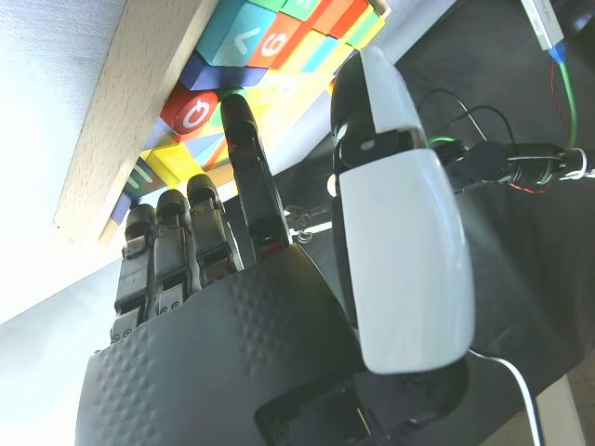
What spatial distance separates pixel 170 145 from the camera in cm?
20.4

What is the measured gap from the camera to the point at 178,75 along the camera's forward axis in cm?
13.2

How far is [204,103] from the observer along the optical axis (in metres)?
0.150

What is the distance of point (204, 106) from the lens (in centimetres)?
15.2

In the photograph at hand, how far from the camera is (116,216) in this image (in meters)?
0.174
